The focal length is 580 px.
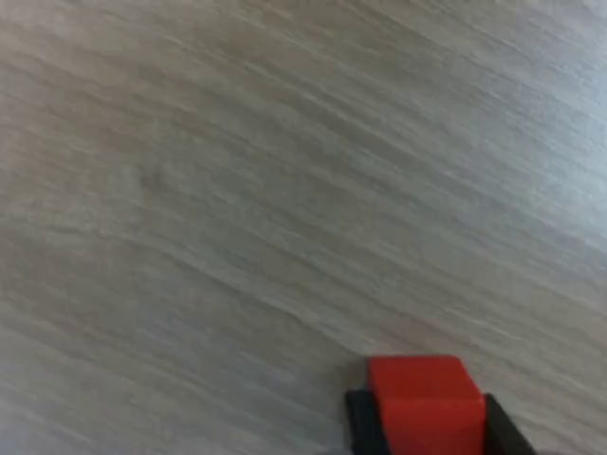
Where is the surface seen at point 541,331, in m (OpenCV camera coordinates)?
(0.068, 0.029, 0.167)

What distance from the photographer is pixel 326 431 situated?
0.559 feet

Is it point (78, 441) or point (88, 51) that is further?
point (78, 441)

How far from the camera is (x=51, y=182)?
0.503 feet

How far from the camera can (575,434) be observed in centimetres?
17.4

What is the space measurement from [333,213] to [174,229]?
0.143 feet

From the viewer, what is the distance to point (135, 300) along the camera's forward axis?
16.0cm

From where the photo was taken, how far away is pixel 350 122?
153 mm

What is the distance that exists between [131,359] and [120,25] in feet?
0.294

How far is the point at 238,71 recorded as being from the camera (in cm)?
15.0

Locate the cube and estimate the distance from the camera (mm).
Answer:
[424, 402], 139 mm

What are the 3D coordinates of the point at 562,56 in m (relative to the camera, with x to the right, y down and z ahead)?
(0.068, -0.045, 0.152)

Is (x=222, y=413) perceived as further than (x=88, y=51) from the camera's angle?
Yes

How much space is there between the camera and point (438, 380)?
150 mm

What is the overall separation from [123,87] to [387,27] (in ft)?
0.227

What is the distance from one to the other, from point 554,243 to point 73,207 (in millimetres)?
131

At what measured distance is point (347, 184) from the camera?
157 millimetres
